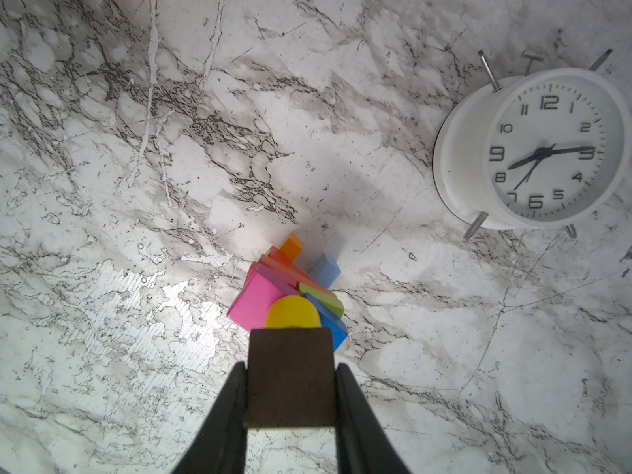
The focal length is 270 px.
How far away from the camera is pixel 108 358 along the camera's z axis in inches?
9.81

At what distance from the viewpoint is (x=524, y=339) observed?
276mm

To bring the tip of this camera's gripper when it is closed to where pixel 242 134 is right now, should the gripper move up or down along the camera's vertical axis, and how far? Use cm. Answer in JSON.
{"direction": "up", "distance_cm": 13.2}

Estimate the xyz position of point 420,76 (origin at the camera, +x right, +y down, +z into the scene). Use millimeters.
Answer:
(87, -128, 229)

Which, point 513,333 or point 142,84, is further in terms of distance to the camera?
point 513,333

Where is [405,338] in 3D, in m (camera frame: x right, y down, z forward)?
(0.084, 0.091, 0.268)

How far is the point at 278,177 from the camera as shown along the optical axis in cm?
23.4

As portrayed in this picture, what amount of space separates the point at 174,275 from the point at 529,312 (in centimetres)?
33.8

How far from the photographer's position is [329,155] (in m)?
0.234

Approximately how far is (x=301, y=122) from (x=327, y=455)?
0.310 metres

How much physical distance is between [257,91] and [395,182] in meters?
0.142

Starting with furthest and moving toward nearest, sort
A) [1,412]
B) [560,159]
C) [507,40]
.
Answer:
[1,412]
[507,40]
[560,159]

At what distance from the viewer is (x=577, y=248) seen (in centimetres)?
26.5

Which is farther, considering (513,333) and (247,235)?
(513,333)

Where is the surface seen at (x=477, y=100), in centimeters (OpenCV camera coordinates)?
(12.4, -9.9, 21.4)

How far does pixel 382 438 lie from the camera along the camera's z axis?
6.5 cm

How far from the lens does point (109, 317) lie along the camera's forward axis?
0.243m

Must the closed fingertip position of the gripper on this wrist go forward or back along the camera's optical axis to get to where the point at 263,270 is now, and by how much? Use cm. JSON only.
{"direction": "forward", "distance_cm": 5.2}

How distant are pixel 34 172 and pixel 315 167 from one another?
254 millimetres

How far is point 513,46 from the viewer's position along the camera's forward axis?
231 millimetres

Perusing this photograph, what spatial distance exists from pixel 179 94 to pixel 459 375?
0.358m

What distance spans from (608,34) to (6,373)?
621 mm

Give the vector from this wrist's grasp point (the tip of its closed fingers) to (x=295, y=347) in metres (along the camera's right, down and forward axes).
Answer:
(0.002, -0.012, -0.002)

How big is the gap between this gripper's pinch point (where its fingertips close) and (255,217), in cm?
16.4

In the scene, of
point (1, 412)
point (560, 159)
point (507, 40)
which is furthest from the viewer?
point (1, 412)

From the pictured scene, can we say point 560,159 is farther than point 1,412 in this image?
No

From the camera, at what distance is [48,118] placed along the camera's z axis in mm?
210
